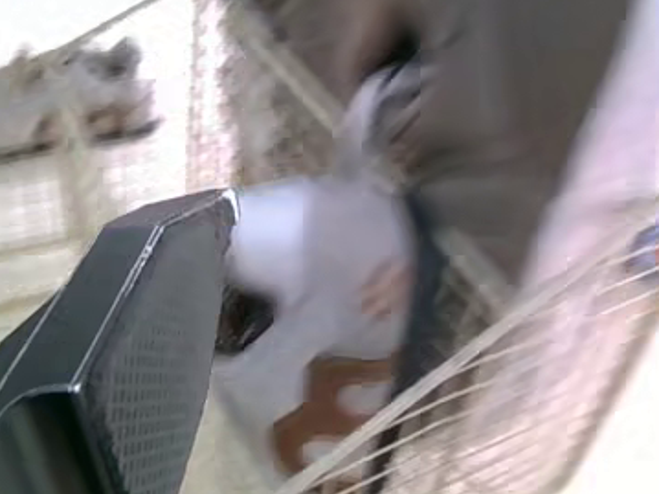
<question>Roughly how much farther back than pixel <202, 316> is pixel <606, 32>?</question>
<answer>5.4 cm</answer>
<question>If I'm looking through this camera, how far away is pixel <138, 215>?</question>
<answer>8.6 cm</answer>
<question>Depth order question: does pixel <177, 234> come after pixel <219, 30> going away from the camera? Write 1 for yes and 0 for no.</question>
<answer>0</answer>
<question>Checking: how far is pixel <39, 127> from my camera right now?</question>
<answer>50.0 cm</answer>
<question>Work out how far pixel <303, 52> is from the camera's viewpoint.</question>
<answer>29.7 cm</answer>
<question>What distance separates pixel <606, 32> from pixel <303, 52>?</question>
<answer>16.9 cm</answer>
